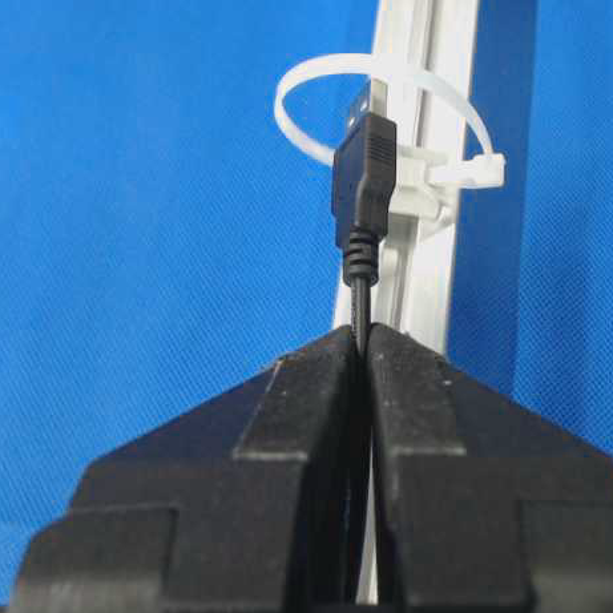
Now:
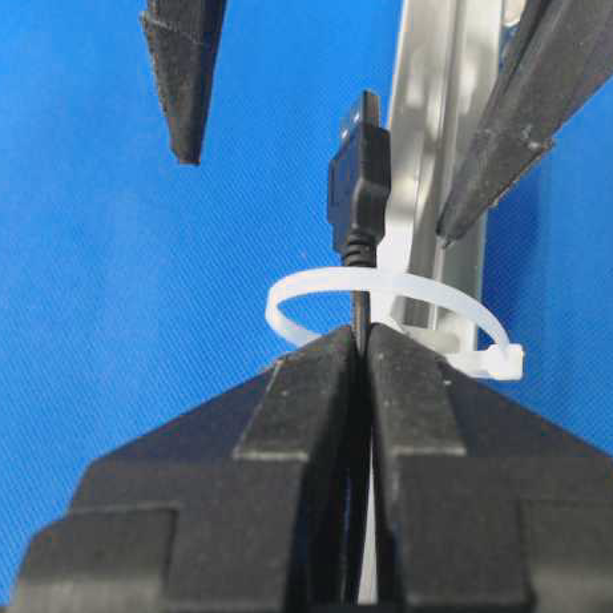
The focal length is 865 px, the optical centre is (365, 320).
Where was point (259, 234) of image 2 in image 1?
[267, 86]
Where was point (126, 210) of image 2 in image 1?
[145, 64]
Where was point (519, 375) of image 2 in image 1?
[501, 181]
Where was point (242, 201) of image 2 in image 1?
[251, 57]
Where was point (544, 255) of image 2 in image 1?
[528, 106]
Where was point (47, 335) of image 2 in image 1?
[74, 172]
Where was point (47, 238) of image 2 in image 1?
[72, 88]
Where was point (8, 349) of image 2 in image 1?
[40, 183]
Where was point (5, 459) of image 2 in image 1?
[40, 276]
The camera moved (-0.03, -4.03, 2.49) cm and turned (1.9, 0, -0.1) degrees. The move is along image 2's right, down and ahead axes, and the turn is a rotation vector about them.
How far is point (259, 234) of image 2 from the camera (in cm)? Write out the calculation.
Same point in image 1: (267, 86)
Lens distortion: small
With the camera's turn undone = (267, 86) rotated by (-1.9, 0, 0.1) degrees = (268, 116)
Parallax in y = 116 - 234 = -118 px
Pixels from centre = 116 - 320 = -204 px
Depth = (focal length * move down - pixels from centre * move ahead) / parallax = (865 * (-4.03) - (-204) * 2.49) / (-118) = (-3485.95 - (-507.96)) / (-118) = -2977.99 / (-118) = 25.2 cm
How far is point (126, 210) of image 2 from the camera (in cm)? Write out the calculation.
Same point in image 1: (145, 64)
Lens distortion: small
With the camera's turn undone = (145, 64) rotated by (-1.9, 0, 0.1) degrees = (147, 95)
Parallax in y = 95 - 210 = -115 px
Pixels from centre = 95 - 320 = -225 px
Depth = (focal length * move down - pixels from centre * move ahead) / parallax = (865 * (-4.03) - (-225) * 2.49) / (-115) = (-3485.95 - (-560.25)) / (-115) = -2925.7 / (-115) = 25.4 cm
